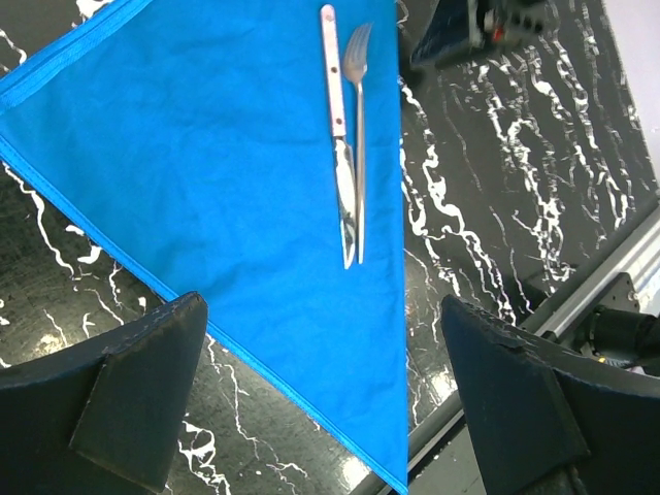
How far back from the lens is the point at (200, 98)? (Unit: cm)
Depth: 31.5 centimetres.
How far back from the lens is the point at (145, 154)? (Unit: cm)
Depth: 29.8 centimetres.
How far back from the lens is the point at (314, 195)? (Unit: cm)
Depth: 35.9 centimetres.
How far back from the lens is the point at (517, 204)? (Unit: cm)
Depth: 47.9 centimetres.
